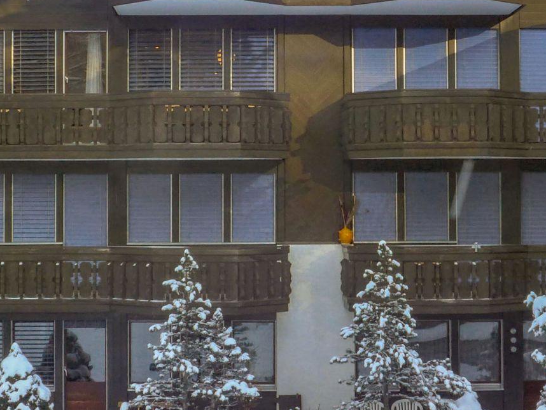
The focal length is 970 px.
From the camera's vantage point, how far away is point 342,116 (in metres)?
19.7

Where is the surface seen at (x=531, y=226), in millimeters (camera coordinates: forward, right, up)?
(20733, 5469, -441)

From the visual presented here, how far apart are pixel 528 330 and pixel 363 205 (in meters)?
4.22

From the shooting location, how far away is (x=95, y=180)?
20254 millimetres

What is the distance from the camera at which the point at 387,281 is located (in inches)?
716

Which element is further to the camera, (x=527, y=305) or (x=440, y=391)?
(x=440, y=391)

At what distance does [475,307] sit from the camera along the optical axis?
19171mm

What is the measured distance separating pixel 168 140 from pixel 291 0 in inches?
148

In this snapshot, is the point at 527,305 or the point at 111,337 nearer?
the point at 527,305

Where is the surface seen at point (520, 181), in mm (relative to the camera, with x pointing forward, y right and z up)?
(20605, 5234, 515)

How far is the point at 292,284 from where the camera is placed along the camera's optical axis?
2000 cm

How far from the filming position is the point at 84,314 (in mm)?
19988

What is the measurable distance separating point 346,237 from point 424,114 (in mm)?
2992

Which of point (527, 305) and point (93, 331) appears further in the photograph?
point (93, 331)

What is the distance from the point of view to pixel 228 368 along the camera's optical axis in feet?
59.2

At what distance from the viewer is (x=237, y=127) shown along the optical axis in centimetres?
1883

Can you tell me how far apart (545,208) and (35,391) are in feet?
36.3

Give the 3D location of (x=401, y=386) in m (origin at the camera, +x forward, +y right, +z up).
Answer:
(18.15, 2.37, -3.34)

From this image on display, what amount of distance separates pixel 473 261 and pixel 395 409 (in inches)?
129

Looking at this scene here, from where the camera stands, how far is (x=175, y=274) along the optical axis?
735 inches

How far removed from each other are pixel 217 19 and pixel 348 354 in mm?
7364
